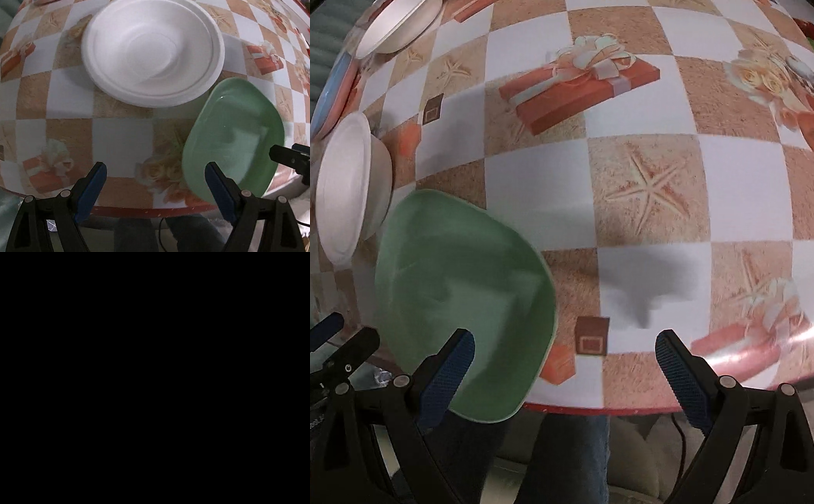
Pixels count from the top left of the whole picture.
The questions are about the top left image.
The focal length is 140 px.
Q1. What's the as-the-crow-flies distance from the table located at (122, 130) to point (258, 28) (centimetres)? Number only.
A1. 32.2

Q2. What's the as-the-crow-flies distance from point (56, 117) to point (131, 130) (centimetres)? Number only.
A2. 10.2

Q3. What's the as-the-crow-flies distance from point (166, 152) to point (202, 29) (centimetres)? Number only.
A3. 17.0

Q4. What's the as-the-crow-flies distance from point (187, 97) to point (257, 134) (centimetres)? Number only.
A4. 13.4

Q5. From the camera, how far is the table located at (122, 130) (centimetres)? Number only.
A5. 16.2

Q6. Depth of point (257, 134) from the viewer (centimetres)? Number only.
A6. 18.0

